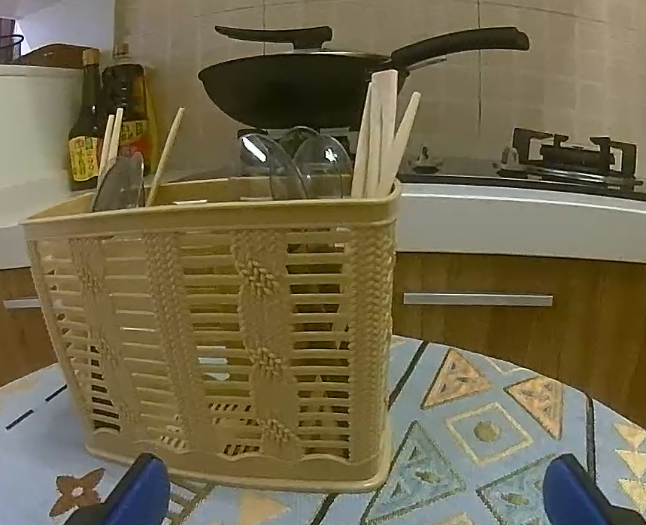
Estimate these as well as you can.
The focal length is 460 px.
point (486, 210) camera range (mm): 382
far object point (565, 514) vs point (154, 13): point (154, 13)
distance from point (565, 514) to point (486, 210) (mm): 327
point (306, 154) / point (310, 70) distance (mm): 371
point (432, 466) → point (574, 96) length (mm): 942
farther item, point (574, 96) vs point (432, 466): point (574, 96)
point (306, 154) vs point (310, 70) farther: point (310, 70)
